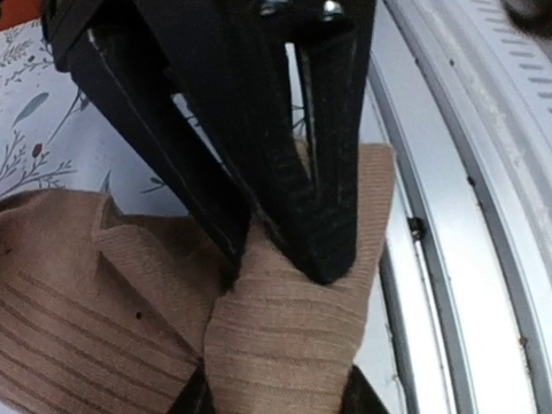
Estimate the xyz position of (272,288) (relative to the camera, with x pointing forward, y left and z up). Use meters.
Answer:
(0.086, 0.001, -0.018)

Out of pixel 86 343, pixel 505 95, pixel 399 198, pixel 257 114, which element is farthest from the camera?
pixel 505 95

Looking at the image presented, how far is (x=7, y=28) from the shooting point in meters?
0.223

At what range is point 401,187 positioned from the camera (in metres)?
0.139

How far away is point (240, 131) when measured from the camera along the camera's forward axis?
0.226ft

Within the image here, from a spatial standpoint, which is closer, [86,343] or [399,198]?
[86,343]

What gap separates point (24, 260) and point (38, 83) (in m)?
0.123

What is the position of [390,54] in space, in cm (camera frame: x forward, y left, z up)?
(17.8, -5.7, 7.5)

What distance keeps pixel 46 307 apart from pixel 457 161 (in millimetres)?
157

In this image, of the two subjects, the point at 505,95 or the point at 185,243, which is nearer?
the point at 185,243

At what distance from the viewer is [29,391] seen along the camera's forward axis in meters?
0.093

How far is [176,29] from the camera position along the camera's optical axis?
0.061 m

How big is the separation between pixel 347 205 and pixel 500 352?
0.075 meters

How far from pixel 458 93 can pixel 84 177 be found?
16.8cm

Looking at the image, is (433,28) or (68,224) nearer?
(68,224)

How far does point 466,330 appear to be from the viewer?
0.110 meters

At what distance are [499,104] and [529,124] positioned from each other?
1.7cm

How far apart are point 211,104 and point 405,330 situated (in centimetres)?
8.8

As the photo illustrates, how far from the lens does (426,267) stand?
0.122 m

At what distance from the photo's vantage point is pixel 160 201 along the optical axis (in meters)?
0.140

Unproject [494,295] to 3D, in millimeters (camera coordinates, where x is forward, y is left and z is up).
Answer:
(115, -73, -30)

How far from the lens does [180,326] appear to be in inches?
3.97

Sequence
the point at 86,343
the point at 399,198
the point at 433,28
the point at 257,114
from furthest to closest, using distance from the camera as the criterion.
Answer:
the point at 433,28
the point at 399,198
the point at 86,343
the point at 257,114
